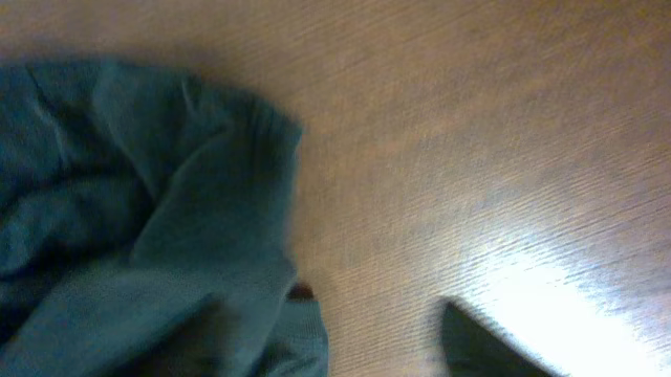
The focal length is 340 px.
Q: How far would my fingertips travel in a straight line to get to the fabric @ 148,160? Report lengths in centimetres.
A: 14.4 cm
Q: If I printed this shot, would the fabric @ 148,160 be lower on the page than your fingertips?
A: no
